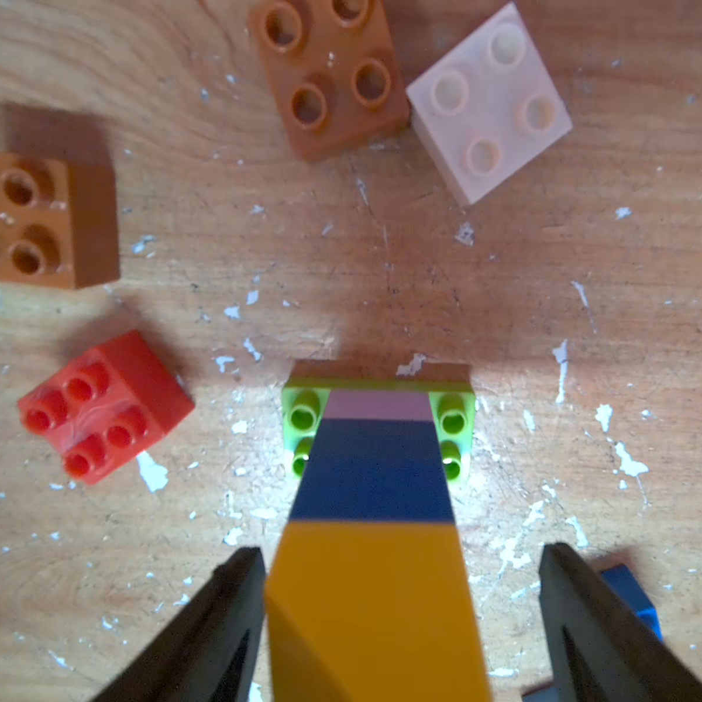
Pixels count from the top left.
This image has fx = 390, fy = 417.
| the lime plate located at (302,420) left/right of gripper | Left. |
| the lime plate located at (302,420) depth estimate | 13 centimetres. |
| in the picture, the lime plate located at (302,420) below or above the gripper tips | Above. |
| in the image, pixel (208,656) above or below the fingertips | Below. |
